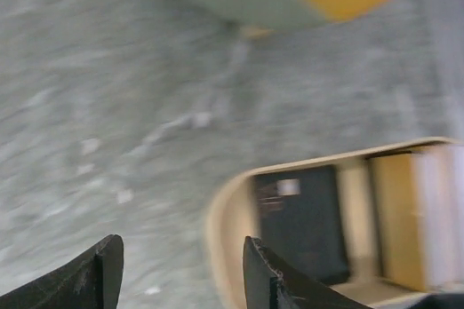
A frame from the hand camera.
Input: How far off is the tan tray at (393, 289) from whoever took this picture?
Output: about 10.3 inches
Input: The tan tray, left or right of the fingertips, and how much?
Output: right 5.5 inches
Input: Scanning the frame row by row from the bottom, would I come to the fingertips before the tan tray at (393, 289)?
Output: no
